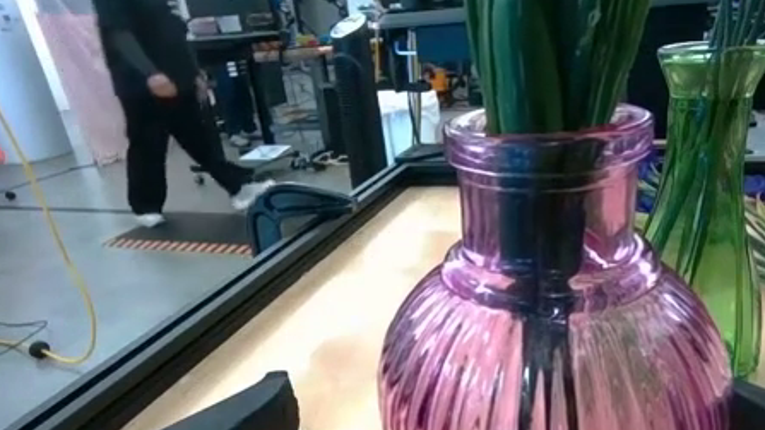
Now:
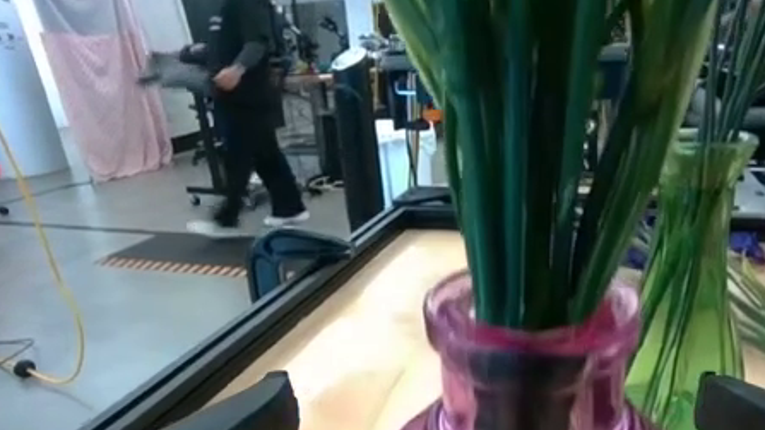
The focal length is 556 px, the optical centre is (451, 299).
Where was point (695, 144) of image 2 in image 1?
[709, 50]
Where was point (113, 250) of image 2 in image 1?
[121, 232]
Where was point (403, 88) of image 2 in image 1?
[403, 48]
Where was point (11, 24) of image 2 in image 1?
[6, 6]
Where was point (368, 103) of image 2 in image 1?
[369, 73]
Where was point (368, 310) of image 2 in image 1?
[372, 263]
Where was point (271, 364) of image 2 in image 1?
[273, 318]
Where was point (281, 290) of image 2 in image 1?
[282, 244]
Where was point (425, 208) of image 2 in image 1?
[427, 164]
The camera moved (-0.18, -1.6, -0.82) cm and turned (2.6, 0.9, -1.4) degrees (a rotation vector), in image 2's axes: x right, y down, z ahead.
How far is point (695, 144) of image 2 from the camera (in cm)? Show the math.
In image 1: (709, 50)
Lens distortion: small
With the camera's turn undone = (709, 50) rotated by (-2.6, -0.9, 1.4) degrees = (699, 87)
Parallax in y = 87 − 144 = -57 px
Pixels from centre = 87 − 299 = -212 px
Depth = (focal length × move down − pixels from centre × move ahead) / parallax = (556 × (-1.6) − (-212) × (-0.82)) / (-57) = (-889.6 − 173.84) / (-57) = -1063.44 / (-57) = 18.7 cm
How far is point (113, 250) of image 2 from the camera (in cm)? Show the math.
In image 1: (121, 232)
Lens distortion: small
With the camera's turn undone = (121, 232) rotated by (-2.6, -0.9, 1.4) degrees = (112, 249)
Parallax in x = 112 − 113 = -1 px, too small to triangulate
Depth by eye ≈ 312.1 cm
